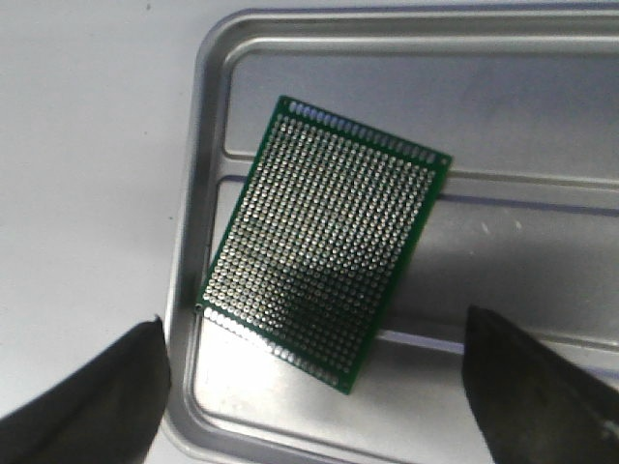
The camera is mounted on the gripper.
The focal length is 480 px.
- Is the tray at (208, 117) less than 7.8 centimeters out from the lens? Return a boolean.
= false
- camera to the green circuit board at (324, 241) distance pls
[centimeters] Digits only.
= 15.7
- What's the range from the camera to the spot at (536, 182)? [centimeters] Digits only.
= 14.1
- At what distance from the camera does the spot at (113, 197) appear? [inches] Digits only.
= 7.2
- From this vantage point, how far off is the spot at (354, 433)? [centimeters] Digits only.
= 15.1
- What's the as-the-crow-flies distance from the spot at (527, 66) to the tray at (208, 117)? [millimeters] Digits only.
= 104
